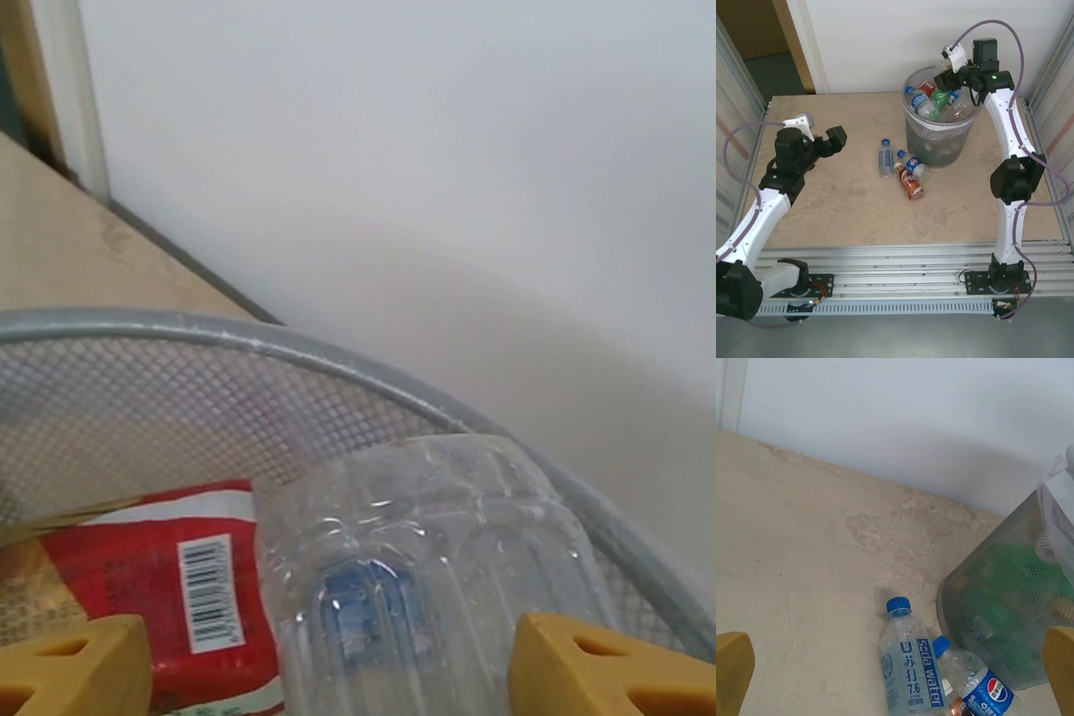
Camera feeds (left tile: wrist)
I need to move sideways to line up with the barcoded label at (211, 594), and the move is 0.029 m left.
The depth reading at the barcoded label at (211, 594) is 0.158 m.
